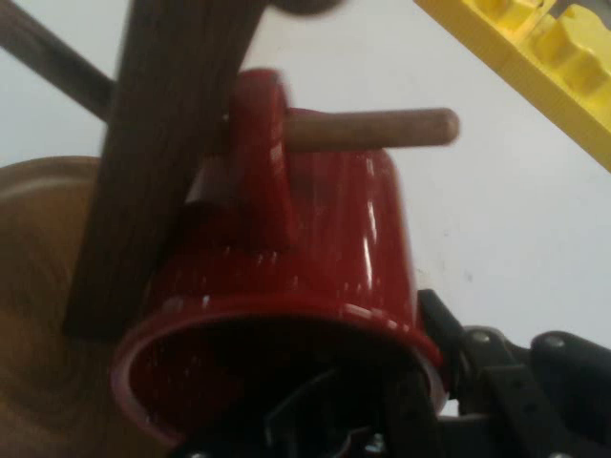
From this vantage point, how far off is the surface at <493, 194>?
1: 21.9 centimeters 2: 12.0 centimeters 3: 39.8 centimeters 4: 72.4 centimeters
3

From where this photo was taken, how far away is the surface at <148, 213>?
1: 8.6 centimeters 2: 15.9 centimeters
2

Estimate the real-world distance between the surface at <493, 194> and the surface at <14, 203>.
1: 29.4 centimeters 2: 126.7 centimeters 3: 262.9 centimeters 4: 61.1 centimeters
1

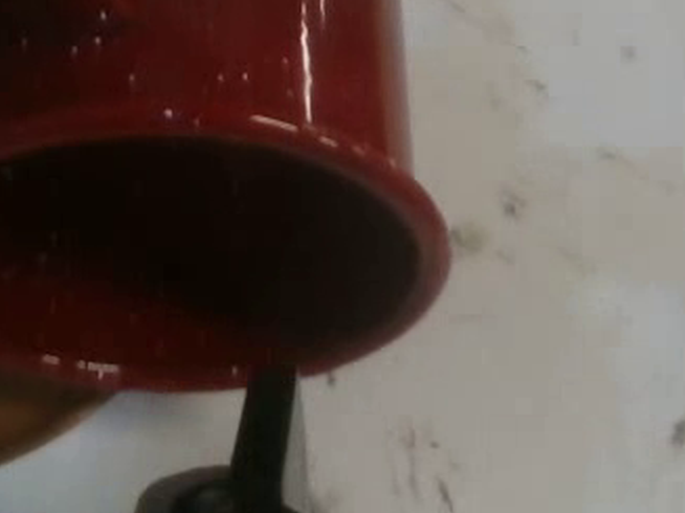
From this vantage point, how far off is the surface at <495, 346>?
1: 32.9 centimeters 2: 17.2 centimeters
1

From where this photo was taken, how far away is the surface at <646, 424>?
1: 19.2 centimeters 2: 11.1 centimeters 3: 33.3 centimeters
3

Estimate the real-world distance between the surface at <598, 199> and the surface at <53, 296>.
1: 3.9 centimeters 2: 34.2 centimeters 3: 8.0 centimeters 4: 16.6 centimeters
4

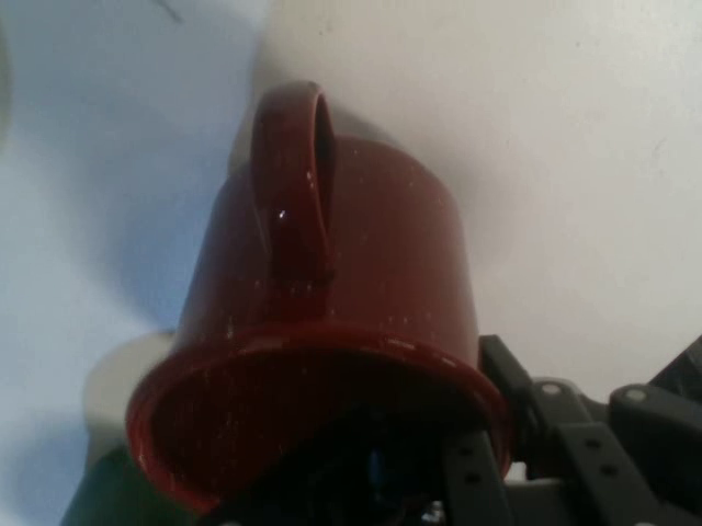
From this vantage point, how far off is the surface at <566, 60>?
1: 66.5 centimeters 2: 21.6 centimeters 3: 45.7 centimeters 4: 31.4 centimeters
2

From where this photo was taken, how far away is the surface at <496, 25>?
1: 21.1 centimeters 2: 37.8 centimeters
1

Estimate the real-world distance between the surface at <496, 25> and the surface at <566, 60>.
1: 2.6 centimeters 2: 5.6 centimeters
1

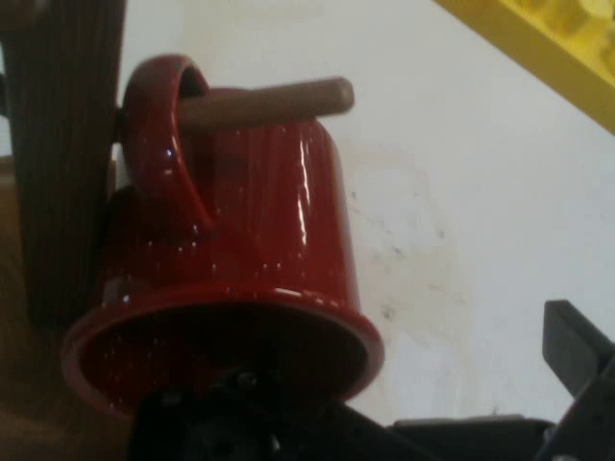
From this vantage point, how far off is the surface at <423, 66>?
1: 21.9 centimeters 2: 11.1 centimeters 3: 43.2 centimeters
3

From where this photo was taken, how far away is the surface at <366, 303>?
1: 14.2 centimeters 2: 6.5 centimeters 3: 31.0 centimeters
3

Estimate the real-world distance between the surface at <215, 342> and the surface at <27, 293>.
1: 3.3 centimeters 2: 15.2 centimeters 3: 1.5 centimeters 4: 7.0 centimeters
4

